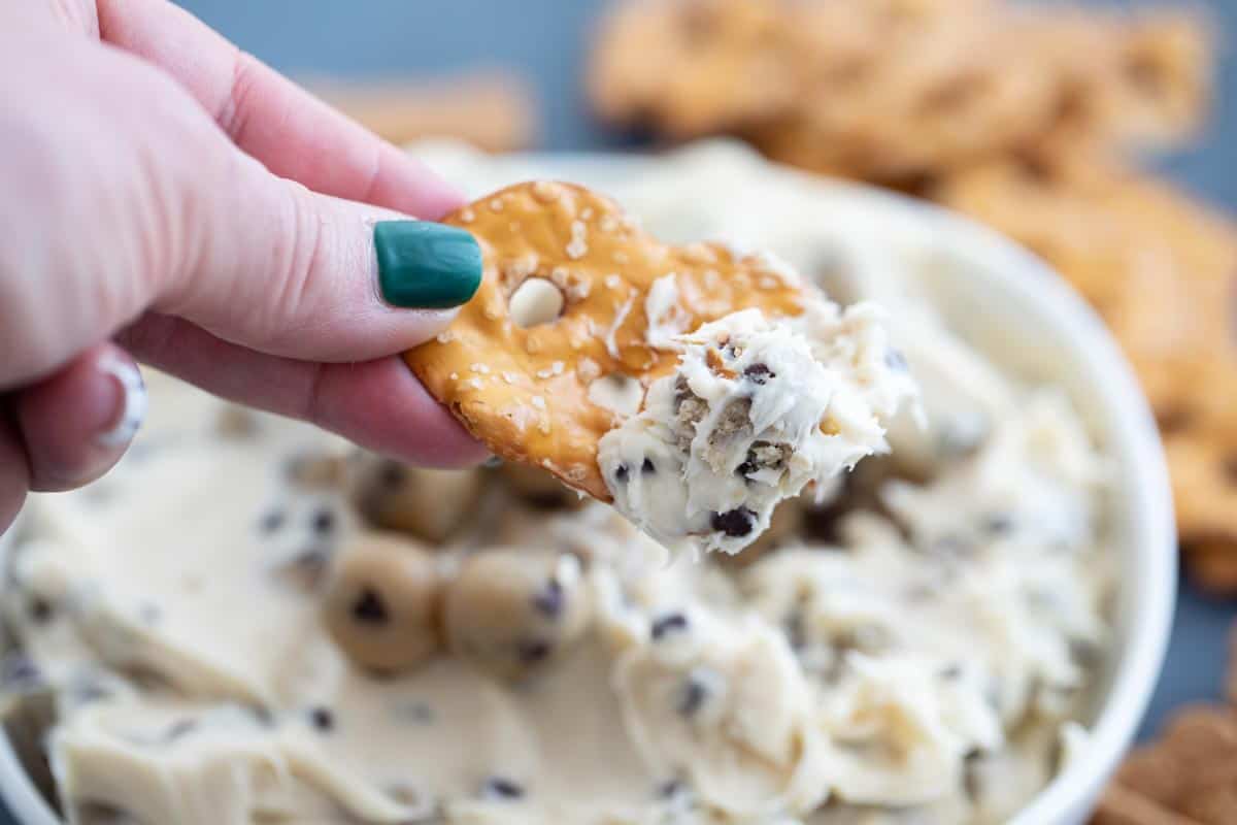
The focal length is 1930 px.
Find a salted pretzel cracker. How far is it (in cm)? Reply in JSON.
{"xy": [588, 323], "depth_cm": 24.6}
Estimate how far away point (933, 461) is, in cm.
31.2
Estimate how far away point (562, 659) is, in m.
0.284
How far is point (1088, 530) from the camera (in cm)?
31.5
